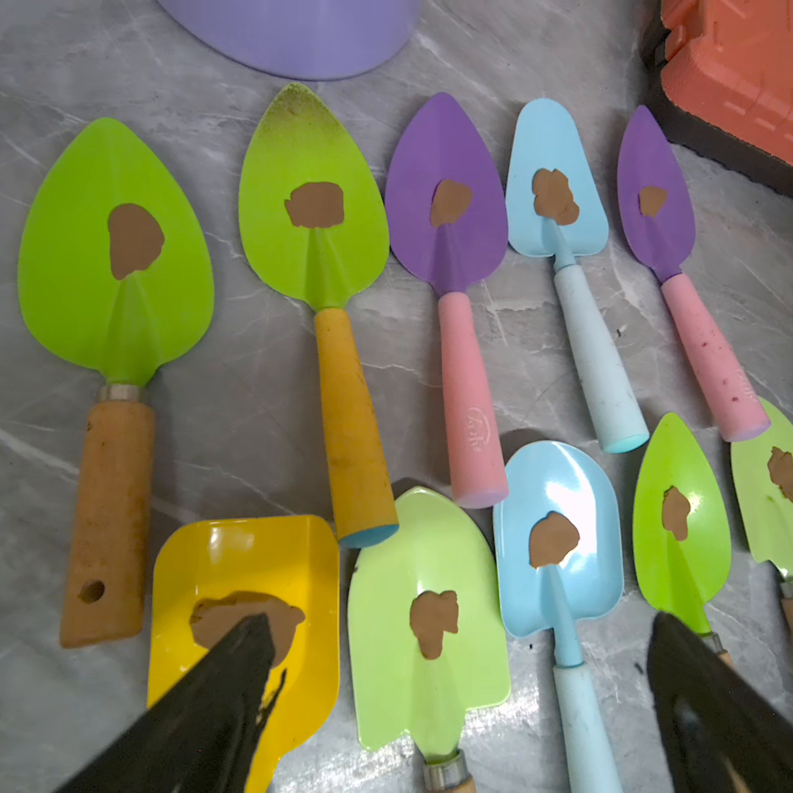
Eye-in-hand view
- Is it the green trowel seen at [679, 521] or the light-green trowel seen at [429, 686] that is closer to the gripper's fingertips?
- The light-green trowel
- Can you tell if your hand is to the right of the yellow trowel seen at [242, 569]? True or false?
- True
- Compared to the brown soil blob, is the green trowel seen at [679, 521] more to the left or to the right in this photo?
- Right
